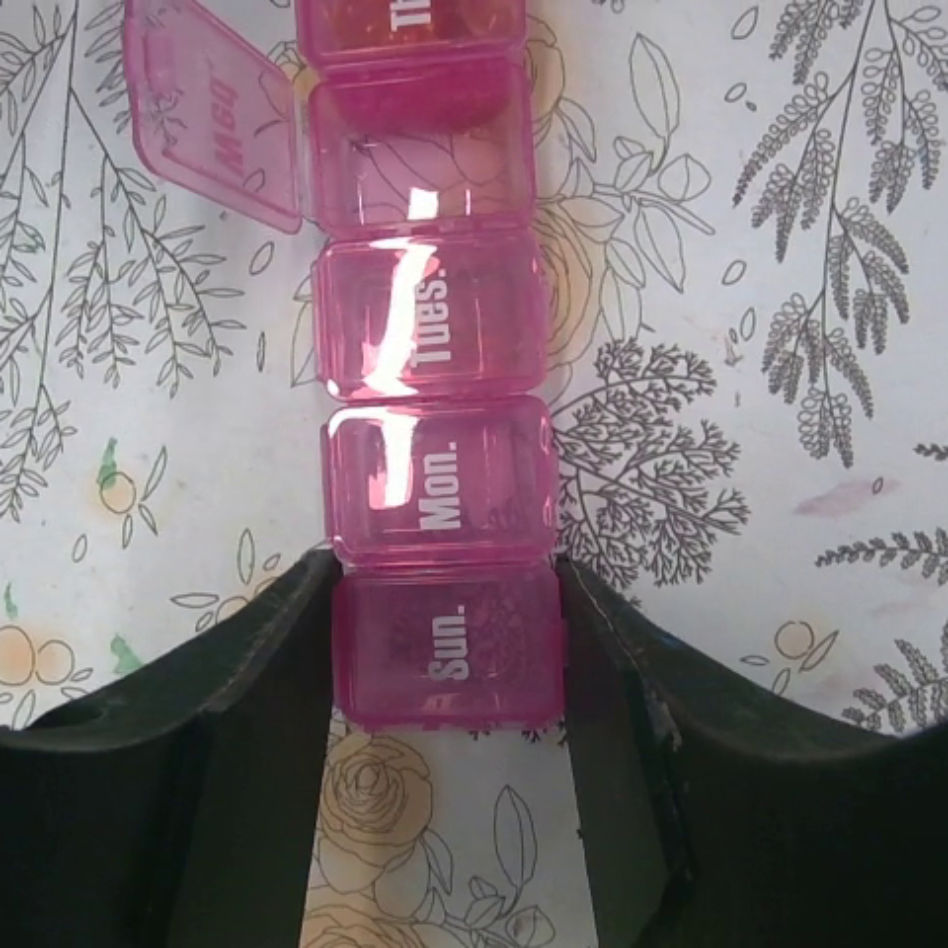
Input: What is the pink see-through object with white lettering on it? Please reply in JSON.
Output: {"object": "weekly pill organizer"}
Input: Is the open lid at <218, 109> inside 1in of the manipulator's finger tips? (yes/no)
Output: No
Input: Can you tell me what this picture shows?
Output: A dark two-jawed gripper holds a translucent pink weekly pill organizer, with one compartment's lid open, over a white surface printed with flowers and leafy branches.
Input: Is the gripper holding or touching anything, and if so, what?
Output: The gripper's two dark jaws are holding the end compartment of a pink pill organizer, the one labelled "Sun."
